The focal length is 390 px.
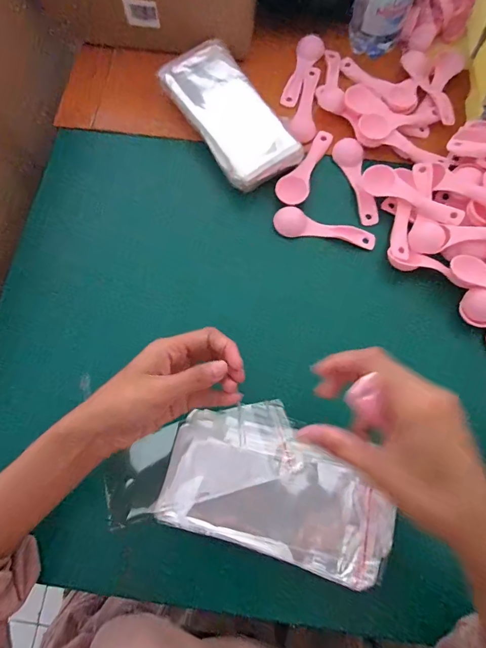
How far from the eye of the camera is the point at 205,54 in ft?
1.490

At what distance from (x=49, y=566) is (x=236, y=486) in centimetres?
17.0

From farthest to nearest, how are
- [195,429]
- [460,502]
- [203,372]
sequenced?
[195,429], [203,372], [460,502]

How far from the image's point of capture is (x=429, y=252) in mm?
410

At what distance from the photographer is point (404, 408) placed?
21.9 cm

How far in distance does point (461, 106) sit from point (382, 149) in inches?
4.30

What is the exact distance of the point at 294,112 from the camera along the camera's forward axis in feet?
1.575

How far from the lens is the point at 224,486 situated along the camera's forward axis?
343 mm

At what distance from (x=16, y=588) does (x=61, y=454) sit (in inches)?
5.12

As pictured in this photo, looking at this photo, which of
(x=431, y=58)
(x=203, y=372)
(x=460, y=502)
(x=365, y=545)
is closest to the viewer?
(x=460, y=502)

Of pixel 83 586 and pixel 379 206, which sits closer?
pixel 83 586

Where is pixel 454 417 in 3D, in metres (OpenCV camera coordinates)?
(0.122, 0.054, 0.222)

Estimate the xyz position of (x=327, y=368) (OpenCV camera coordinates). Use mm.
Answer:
(56, 30, 255)

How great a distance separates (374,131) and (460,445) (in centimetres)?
36.5

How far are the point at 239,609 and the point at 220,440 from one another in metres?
0.166

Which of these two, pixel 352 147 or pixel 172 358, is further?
pixel 352 147

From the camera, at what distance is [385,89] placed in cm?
46.1

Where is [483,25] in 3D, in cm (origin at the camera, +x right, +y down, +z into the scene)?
(27.1, -33.6, 43.3)

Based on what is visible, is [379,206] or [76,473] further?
[379,206]

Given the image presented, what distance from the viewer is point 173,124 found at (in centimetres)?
48.1

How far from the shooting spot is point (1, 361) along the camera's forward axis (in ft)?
1.275

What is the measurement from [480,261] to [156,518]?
392mm

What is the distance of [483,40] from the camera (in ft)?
1.415
